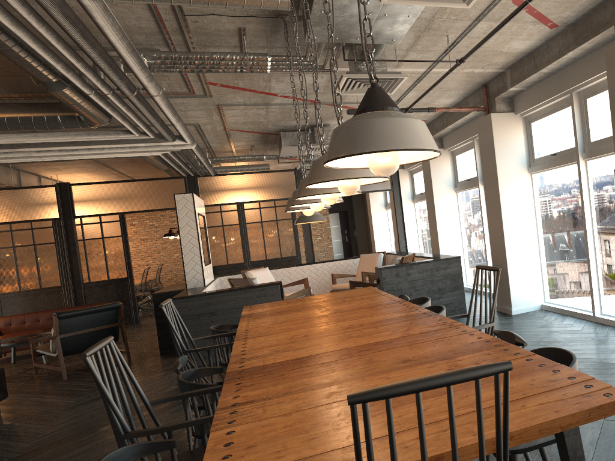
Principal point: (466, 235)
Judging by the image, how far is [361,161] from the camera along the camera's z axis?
1.68 meters

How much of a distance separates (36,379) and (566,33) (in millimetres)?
7319

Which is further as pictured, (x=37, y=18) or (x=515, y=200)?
(x=515, y=200)

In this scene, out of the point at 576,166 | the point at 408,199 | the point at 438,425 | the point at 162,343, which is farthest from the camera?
the point at 408,199

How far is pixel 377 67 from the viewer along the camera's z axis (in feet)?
15.4

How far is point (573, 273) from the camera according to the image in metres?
6.16

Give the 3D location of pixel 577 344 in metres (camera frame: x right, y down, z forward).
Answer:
(1.09, 1.06, 4.85)

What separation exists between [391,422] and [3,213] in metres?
10.6

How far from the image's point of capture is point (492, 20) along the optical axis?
14.8 ft

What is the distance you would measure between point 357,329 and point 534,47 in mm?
3866

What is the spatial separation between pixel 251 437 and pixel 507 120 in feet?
18.7

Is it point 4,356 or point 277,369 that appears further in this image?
point 4,356

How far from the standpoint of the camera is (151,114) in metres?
4.94

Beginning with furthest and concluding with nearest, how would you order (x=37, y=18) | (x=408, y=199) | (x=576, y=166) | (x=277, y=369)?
(x=408, y=199) > (x=576, y=166) > (x=37, y=18) > (x=277, y=369)

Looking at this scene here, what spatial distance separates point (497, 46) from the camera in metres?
5.25

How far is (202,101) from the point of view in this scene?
5.99m

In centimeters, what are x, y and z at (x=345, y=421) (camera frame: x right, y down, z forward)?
(-36, 55, 149)

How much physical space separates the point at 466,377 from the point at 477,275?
2.24 meters

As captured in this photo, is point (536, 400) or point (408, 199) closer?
point (536, 400)

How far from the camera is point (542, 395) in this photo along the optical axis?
4.98 ft

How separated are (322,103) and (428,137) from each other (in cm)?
571

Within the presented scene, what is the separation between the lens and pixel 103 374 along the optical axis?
191 centimetres

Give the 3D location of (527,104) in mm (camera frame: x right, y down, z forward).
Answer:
(779, -1673, 6359)
